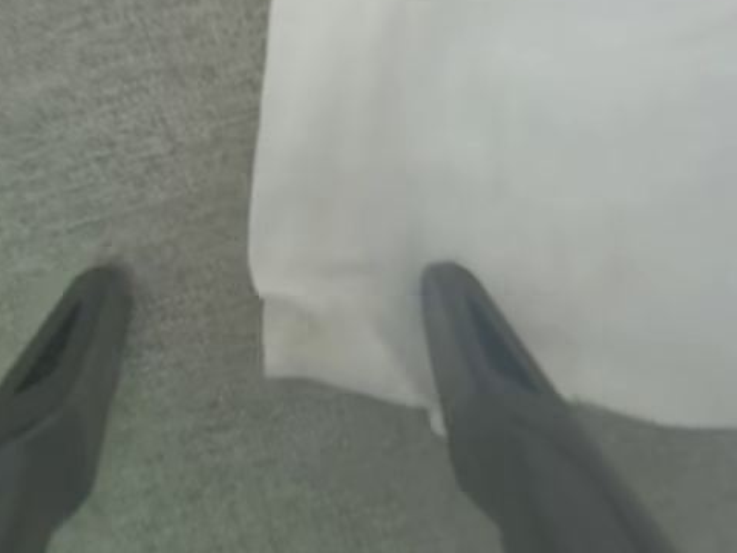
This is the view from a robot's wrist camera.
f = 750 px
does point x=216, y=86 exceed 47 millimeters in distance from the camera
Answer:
Yes
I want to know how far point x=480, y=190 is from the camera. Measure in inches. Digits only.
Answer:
4.1
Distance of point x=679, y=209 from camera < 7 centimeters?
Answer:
No
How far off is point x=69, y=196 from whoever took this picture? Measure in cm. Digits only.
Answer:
9.9
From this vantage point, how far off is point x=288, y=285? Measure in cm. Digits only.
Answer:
10.5
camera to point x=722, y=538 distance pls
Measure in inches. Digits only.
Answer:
4.7
